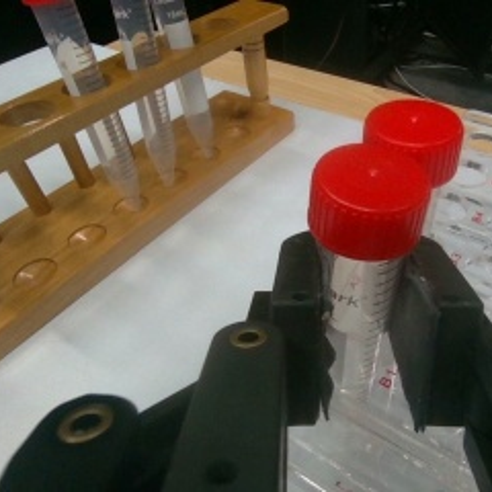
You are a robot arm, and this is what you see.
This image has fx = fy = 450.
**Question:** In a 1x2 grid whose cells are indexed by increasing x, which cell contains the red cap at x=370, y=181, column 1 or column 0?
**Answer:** column 1

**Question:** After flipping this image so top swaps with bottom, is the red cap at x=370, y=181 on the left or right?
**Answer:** right

